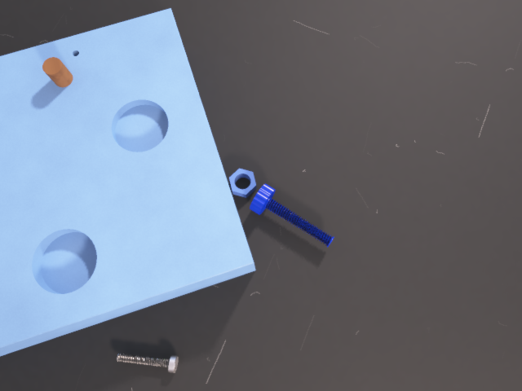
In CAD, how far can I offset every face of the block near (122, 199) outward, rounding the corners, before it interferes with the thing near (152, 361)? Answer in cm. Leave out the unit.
2.1
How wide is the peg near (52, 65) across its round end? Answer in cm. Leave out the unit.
1.1
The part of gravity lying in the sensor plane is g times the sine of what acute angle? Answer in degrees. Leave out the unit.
15
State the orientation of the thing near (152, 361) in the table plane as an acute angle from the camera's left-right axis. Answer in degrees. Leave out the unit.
7
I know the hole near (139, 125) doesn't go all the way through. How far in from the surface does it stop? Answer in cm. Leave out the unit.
0.7
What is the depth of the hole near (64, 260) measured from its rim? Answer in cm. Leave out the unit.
0.9
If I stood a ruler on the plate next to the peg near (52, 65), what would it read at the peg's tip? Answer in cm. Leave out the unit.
1.4
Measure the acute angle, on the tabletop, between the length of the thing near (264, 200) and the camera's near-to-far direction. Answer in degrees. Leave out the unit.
55
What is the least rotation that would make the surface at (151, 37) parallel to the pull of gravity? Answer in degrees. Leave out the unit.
90
